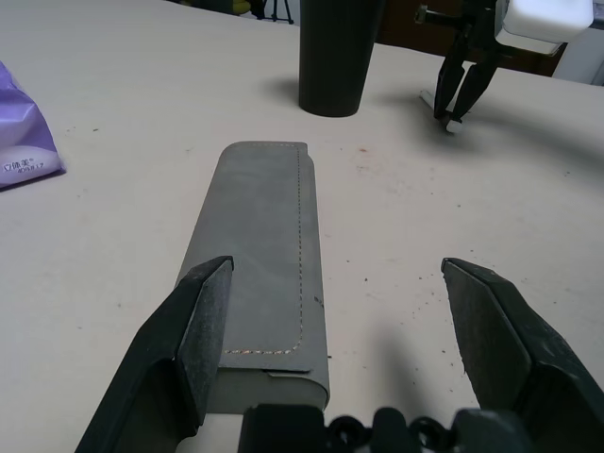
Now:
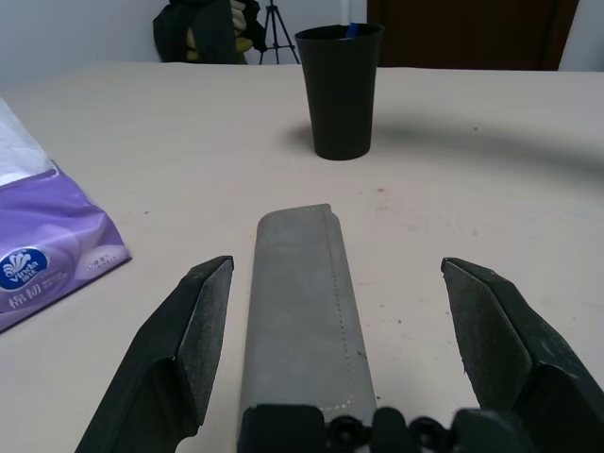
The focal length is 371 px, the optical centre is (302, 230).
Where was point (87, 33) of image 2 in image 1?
out of view
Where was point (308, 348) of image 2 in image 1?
[255, 283]
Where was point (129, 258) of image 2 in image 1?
[62, 170]
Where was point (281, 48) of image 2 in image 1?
[279, 20]
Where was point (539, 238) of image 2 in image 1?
[525, 220]
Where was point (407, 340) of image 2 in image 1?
[372, 299]
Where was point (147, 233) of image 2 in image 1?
[91, 150]
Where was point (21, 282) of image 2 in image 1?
out of view
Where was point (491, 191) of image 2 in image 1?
[479, 169]
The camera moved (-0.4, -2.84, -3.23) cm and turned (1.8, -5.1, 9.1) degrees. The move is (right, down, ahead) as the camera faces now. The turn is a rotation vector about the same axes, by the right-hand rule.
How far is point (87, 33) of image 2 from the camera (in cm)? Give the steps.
Same point in image 1: out of view, so can't triangulate
Depth by eye ≈ 134.5 cm
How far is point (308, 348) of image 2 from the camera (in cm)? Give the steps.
Same point in image 1: (255, 283)
Lens distortion: small
With the camera's turn undone = (255, 283) rotated by (-1.8, 5.1, -9.1) degrees = (298, 299)
Disparity in y = 299 − 348 = -49 px
Pixels from centre = 299 − 230 = 69 px
Depth = (focal length × move down − pixels from centre × move ahead) / disparity = (371 × (-2.84) − 69 × (-3.23)) / (-49) = (-1053.64 − (-222.87)) / (-49) = -830.77 / (-49) = 17.0 cm
